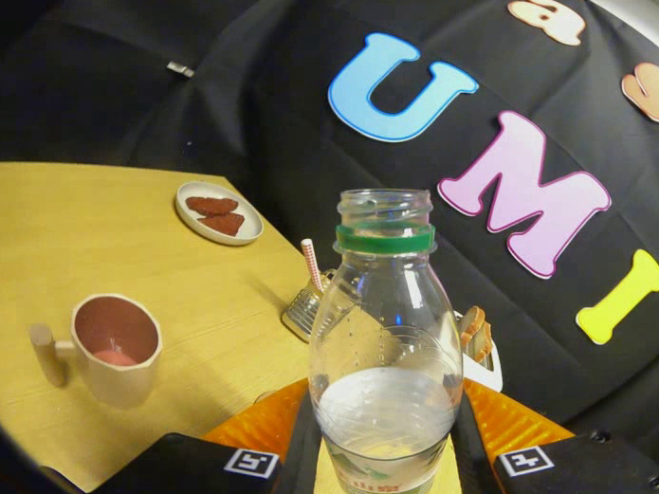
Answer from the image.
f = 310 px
Which has the larger distance to the camera, the striped straw at pixel (x=311, y=264) or the surface at (x=204, y=186)?
A) the striped straw at pixel (x=311, y=264)
B) the surface at (x=204, y=186)
Answer: B
I'd like the distance from the camera to the surface at (x=236, y=119).
A) 85.8 centimetres
B) 133.8 centimetres
C) 55.0 centimetres
D) 35.3 centimetres
Answer: A
From the camera, how far is the small white plate at pixel (x=219, y=213)?
A) 65.1 centimetres
B) 123.1 centimetres
Answer: A
